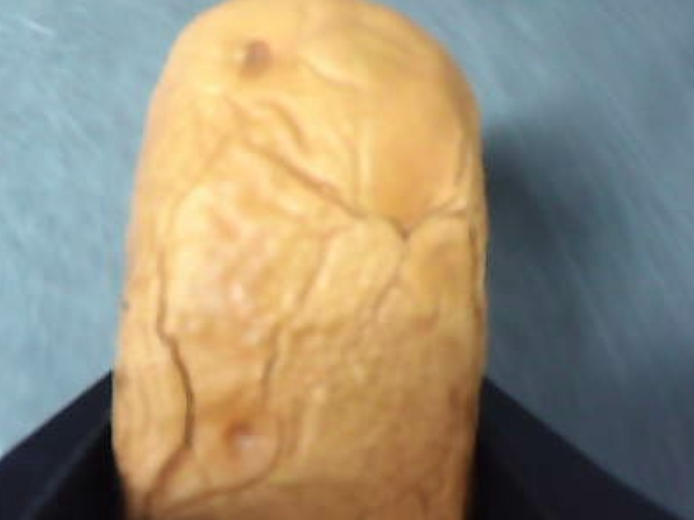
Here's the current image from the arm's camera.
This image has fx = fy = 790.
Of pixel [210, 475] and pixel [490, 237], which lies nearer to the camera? Pixel [210, 475]
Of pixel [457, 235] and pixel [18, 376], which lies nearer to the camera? Pixel [457, 235]
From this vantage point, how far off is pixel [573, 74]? 194 mm
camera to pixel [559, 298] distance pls 190 mm
